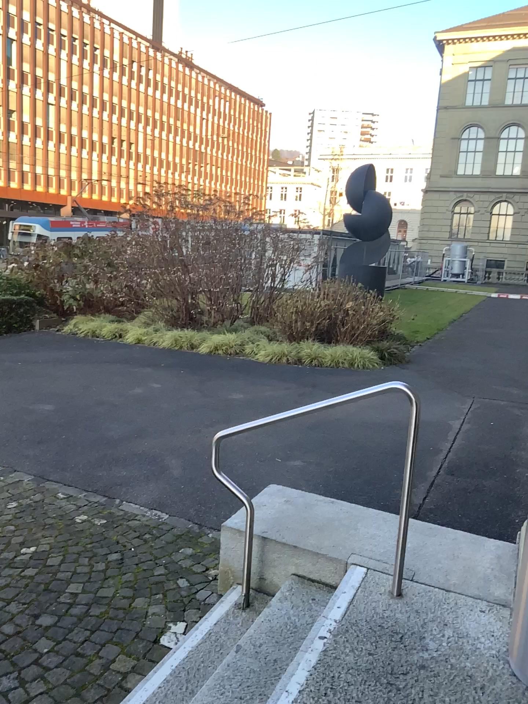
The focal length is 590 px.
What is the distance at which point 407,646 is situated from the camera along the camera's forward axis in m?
2.34

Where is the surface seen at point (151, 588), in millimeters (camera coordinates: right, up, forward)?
(-628, -1374, 3293)

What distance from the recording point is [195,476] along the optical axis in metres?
4.89

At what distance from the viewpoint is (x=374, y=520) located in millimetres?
3400

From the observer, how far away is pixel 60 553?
11.8 feet

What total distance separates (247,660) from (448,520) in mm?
2515

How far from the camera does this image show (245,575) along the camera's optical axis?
3.10m

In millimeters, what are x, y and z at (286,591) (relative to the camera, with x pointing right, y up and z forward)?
(115, -1232, 2920)

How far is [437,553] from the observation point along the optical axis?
10.1 ft

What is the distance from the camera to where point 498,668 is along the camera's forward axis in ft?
7.33

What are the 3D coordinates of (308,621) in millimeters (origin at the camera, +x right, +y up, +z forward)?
(202, -1244, 2627)

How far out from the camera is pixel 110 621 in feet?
9.82

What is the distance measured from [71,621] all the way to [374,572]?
1.55 meters

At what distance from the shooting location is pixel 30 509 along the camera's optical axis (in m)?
4.17
